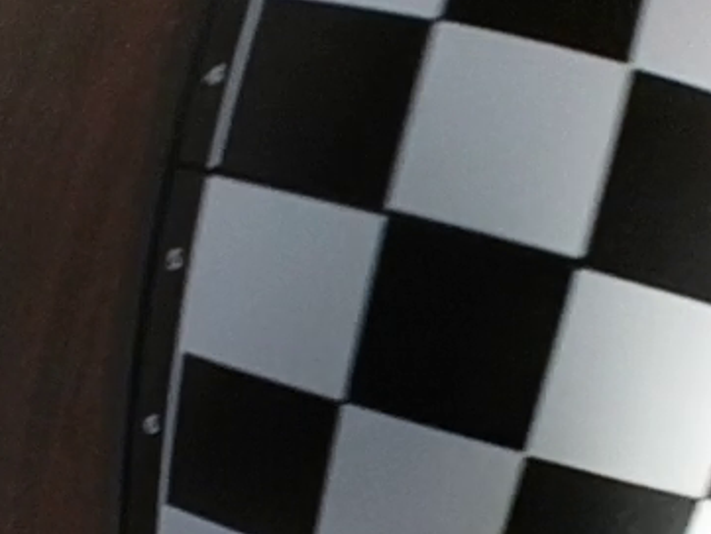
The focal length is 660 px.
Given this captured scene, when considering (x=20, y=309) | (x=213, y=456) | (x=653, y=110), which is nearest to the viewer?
(x=653, y=110)

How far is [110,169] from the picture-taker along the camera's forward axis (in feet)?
0.455

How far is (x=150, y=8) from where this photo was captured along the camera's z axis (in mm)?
134

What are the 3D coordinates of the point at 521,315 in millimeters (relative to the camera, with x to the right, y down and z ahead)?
(26, 7, 101)

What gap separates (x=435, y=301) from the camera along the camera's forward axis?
104 mm

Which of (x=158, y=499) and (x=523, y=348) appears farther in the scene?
(x=158, y=499)

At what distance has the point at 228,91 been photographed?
11.2 cm

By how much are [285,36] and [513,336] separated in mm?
63

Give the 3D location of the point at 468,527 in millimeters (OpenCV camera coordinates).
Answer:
(18, 44, 105)

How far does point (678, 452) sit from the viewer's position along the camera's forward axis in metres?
0.095

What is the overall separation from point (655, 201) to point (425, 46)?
0.144ft

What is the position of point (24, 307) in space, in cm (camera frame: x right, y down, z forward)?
(-8.1, 0.8, 14.8)

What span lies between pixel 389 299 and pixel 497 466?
33 mm

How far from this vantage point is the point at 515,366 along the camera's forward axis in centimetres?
10.1

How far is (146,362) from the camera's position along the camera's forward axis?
12.1 cm

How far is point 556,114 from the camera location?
9.7cm

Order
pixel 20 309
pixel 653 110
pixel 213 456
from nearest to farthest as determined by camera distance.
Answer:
pixel 653 110
pixel 213 456
pixel 20 309

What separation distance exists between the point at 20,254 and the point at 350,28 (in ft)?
0.316

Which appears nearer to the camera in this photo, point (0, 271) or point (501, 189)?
point (501, 189)

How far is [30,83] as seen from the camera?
14.4 centimetres

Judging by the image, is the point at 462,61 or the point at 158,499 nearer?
the point at 462,61

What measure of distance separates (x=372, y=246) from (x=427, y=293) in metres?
0.012
